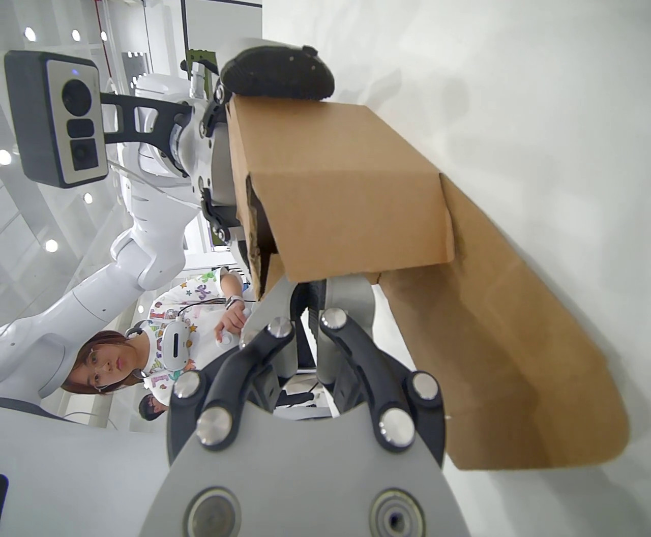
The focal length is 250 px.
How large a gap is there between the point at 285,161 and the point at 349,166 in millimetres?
23

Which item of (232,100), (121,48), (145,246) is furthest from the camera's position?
(121,48)

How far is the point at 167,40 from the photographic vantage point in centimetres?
437.2

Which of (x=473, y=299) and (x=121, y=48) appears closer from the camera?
(x=473, y=299)

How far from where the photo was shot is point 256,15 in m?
1.002

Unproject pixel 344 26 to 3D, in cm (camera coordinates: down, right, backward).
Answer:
(-15.6, 1.6, -15.7)

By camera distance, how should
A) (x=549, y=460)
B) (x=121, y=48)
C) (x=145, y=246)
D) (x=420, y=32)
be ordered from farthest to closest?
(x=121, y=48)
(x=145, y=246)
(x=420, y=32)
(x=549, y=460)

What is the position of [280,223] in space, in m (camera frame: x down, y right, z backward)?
(-0.011, -0.013, -0.081)

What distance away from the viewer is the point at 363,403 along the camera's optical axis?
64mm

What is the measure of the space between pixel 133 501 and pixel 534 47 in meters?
0.542

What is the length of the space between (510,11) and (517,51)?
0.042 feet

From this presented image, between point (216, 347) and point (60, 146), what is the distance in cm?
81.3

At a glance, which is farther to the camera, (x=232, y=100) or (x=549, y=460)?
(x=232, y=100)

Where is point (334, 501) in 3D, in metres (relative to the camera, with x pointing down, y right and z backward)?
(0.048, 0.003, -0.044)

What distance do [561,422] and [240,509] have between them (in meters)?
0.090

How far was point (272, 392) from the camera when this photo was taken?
8.2 cm

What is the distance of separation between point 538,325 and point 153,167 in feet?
1.139

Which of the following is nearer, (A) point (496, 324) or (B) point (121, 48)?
(A) point (496, 324)

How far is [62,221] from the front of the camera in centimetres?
392.0

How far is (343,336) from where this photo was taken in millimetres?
79

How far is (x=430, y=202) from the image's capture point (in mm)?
96

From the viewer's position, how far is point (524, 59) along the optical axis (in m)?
0.064

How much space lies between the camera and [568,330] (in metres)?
0.062
